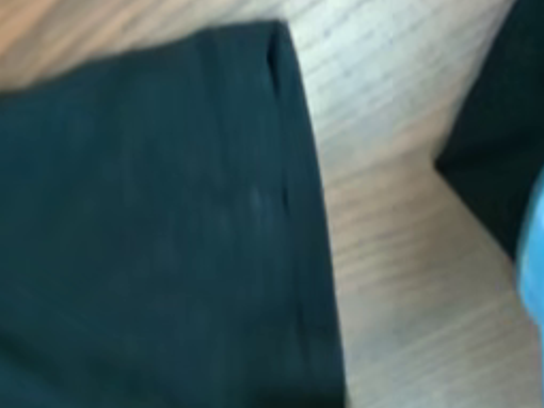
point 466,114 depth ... 27.0 cm
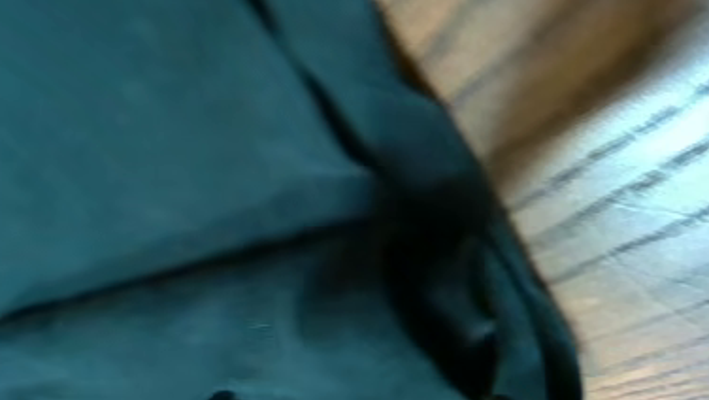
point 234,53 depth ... 10.4 cm
